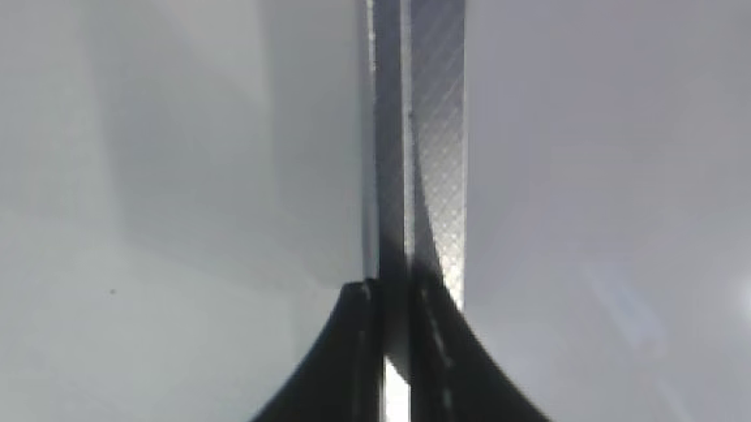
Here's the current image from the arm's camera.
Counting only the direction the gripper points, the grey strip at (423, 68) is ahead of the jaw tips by 1.6 cm.
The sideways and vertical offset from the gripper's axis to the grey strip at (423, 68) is 0.4 cm right and 4.8 cm up.
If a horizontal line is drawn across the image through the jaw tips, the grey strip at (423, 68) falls above it.
